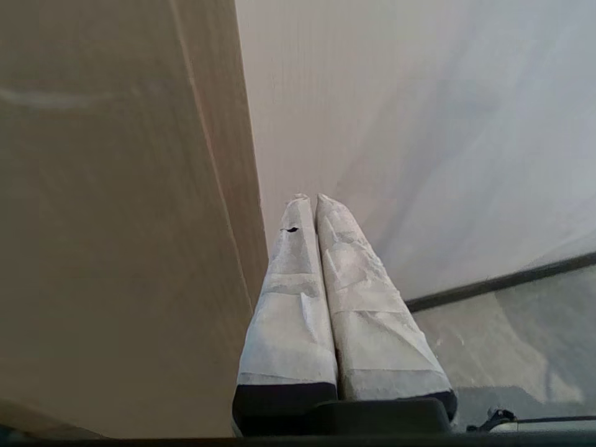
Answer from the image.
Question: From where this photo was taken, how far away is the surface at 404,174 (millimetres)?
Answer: 453

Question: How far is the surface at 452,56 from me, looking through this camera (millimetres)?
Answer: 341

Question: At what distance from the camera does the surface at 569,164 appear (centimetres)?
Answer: 53.6

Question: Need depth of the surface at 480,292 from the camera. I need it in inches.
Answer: 32.8

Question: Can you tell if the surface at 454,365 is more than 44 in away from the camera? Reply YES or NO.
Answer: NO

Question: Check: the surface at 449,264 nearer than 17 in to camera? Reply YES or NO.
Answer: NO

